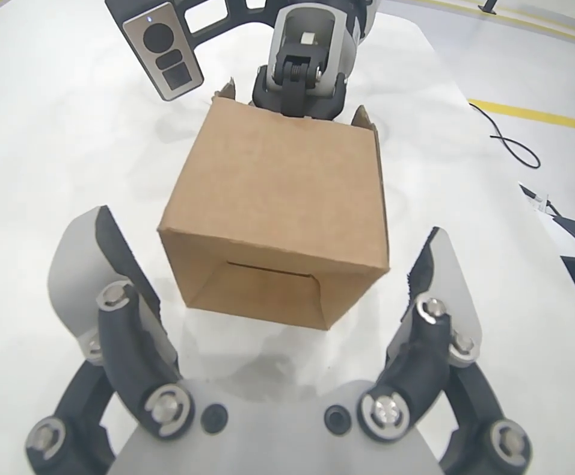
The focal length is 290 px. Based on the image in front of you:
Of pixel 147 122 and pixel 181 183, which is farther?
pixel 147 122

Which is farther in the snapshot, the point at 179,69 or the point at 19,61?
the point at 19,61

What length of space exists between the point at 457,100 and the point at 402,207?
21.6 centimetres

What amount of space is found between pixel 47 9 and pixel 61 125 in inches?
9.51

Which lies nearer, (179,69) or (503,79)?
(179,69)

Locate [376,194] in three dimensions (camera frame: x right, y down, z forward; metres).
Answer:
(0.035, -0.017, 0.112)

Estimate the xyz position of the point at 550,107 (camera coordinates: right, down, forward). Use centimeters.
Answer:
(158.7, -77.6, 162.5)

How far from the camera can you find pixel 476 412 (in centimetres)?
7.2

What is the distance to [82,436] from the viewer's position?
66mm

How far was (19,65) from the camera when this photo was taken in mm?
243

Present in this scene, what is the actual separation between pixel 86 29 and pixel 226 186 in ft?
1.169

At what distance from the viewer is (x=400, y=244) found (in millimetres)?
207

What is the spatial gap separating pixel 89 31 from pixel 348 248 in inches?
15.50

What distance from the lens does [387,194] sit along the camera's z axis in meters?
0.233

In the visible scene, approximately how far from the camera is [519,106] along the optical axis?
5.176ft

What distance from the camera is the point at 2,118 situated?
8.12 inches

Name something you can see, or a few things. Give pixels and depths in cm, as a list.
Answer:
- carton (278, 187): 10.8 cm
- table (2, 165): 18.5 cm

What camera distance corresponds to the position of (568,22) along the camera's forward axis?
2461 millimetres
